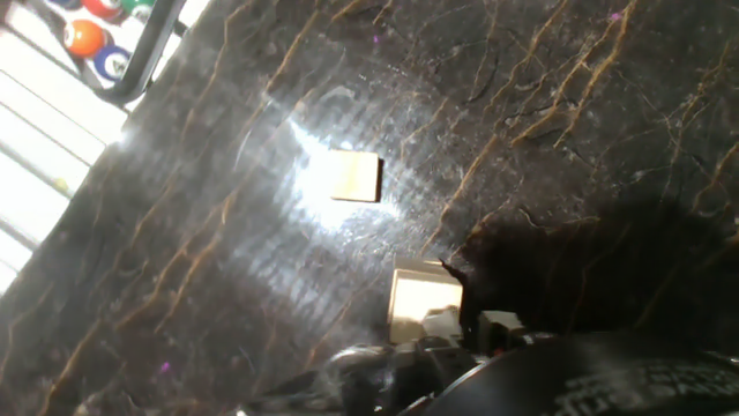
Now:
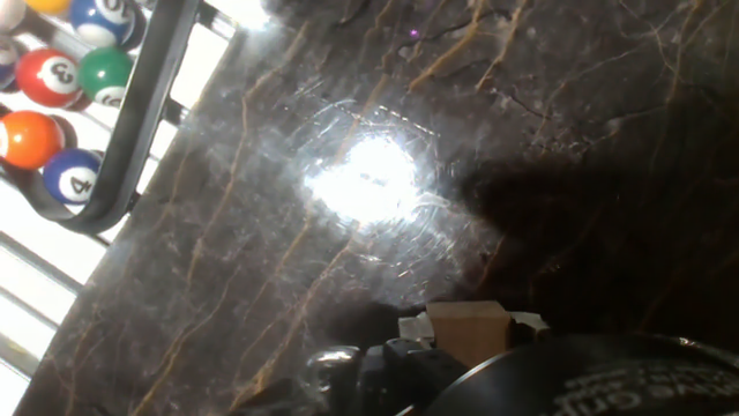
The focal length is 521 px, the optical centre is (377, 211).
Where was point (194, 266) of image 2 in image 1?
[187, 126]
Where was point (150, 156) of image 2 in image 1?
[162, 56]
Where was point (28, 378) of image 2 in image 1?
[69, 199]
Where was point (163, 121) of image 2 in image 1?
[172, 34]
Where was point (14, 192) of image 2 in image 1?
[68, 76]
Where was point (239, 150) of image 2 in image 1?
[221, 54]
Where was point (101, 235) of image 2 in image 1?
[124, 105]
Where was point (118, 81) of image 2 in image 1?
[147, 2]
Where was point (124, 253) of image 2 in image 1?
[141, 117]
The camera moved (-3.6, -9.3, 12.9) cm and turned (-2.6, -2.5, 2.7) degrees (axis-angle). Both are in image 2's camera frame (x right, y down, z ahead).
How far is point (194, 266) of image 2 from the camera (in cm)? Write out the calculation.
In image 1: (187, 126)
Lens distortion: small
With the camera's turn undone = (187, 126) rotated by (2.6, 2.5, -2.7) degrees = (207, 111)
Parallax in y = 111 - 266 = -155 px
Pixels from centre = 111 - 211 = -100 px
Depth = (focal length * move down - pixels from centre * move ahead) / parallax = (521 * (-9.3) - (-100) * 12.9) / (-155) = (-4845.3 - (-1290)) / (-155) = -3555.3 / (-155) = 22.9 cm
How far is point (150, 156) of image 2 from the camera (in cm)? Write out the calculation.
In image 1: (162, 56)
Lens distortion: small
With the camera's turn undone = (162, 56) rotated by (2.6, 2.5, -2.7) degrees = (178, 43)
Parallax in y = 43 - 156 = -113 px
Pixels from centre = 43 - 211 = -168 px
Depth = (focal length * move down - pixels from centre * move ahead) / parallax = (521 * (-9.3) - (-168) * 12.9) / (-113) = (-4845.3 - (-2167.2)) / (-113) = -2678.1 / (-113) = 23.7 cm
